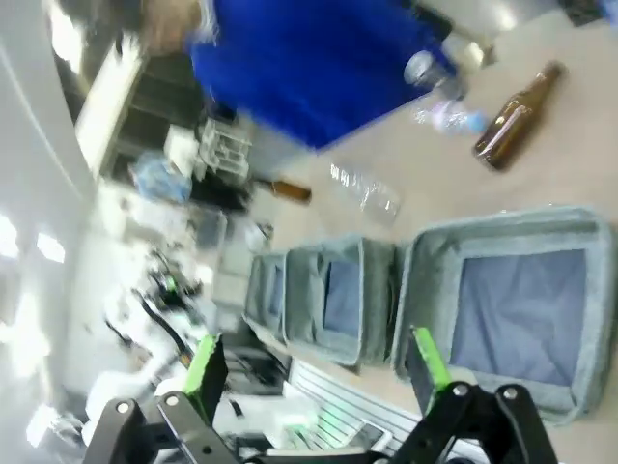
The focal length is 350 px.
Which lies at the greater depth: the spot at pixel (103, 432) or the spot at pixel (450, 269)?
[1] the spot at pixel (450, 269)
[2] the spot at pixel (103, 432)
1

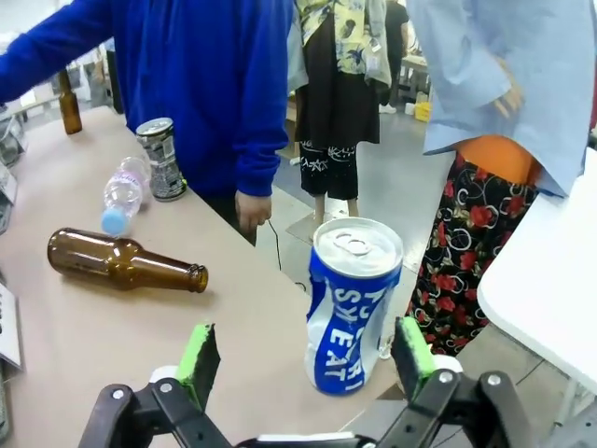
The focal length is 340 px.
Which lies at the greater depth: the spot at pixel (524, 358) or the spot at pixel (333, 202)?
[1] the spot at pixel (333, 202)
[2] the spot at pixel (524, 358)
1

